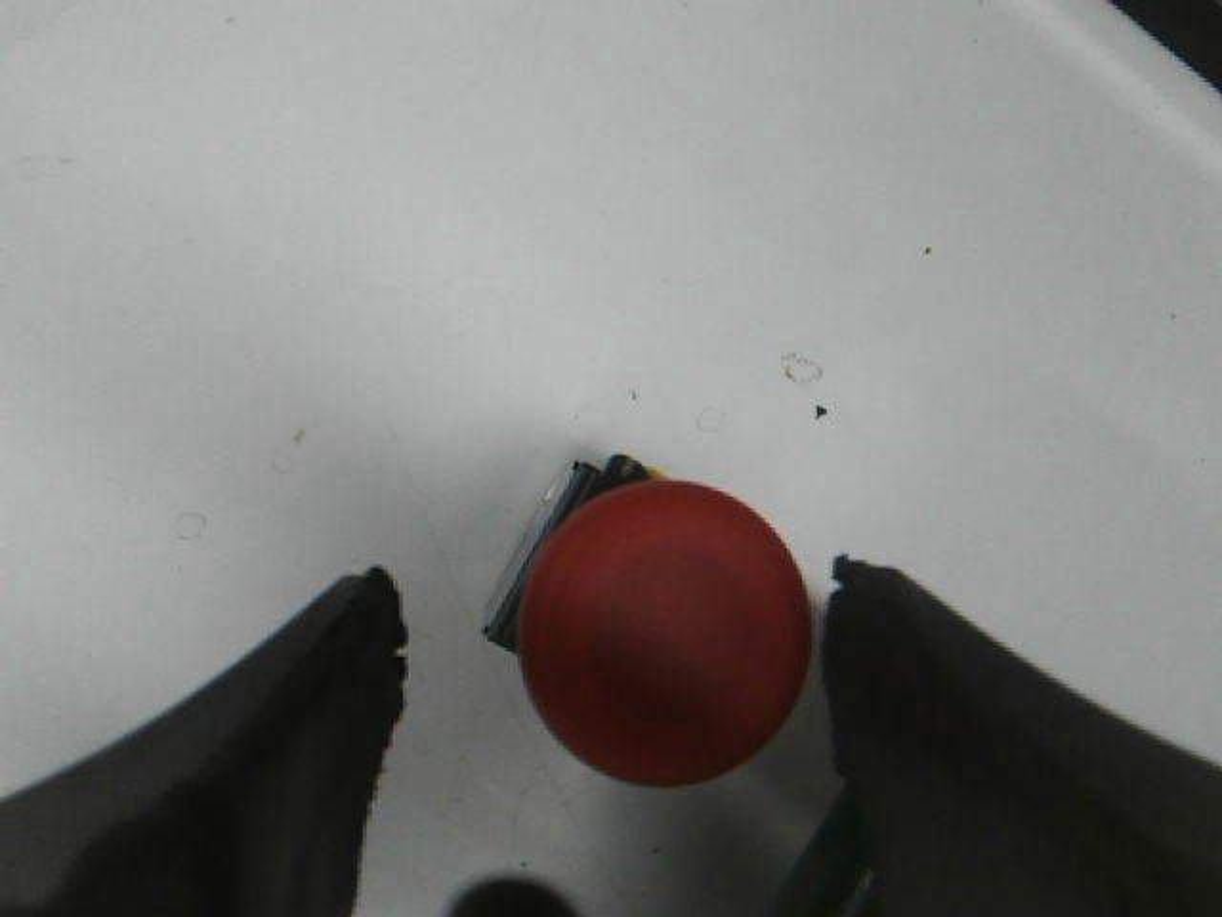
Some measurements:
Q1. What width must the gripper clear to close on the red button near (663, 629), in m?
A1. 0.038 m

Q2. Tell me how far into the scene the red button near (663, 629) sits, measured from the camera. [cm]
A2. 11.9 cm

